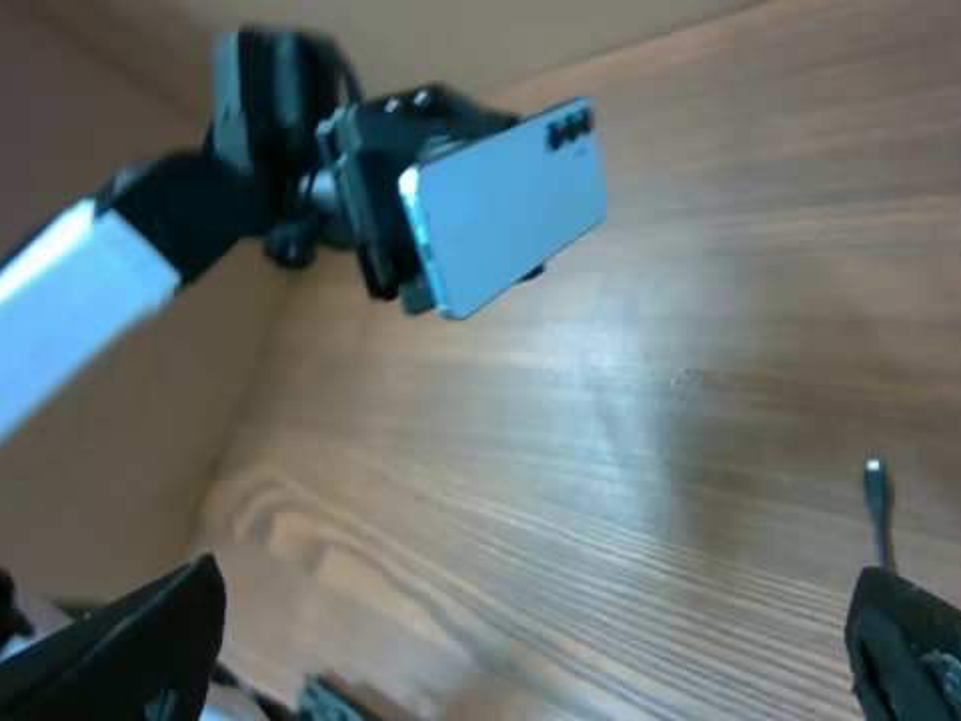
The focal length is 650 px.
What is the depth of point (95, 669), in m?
0.068
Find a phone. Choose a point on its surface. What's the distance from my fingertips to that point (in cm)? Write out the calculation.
Where the fingertips would meet: pixel (534, 597), depth ≈ 9.5 cm
Phone: pixel (505, 199), depth ≈ 30.9 cm
Forward = object depth - fingertip depth = 30.9 - 9.5 = 21.4 cm
Right of the fingertips ≈ -1.4 cm
Down from the fingertips ≈ -11.0 cm
Total distance = sqrt(forward^2 + right^2 + down^2) = sqrt(21.4^2 + (-1.4)^2 + (-11.0)^2) = 24.1 cm
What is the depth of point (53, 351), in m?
0.319
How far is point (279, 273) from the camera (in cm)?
103.2
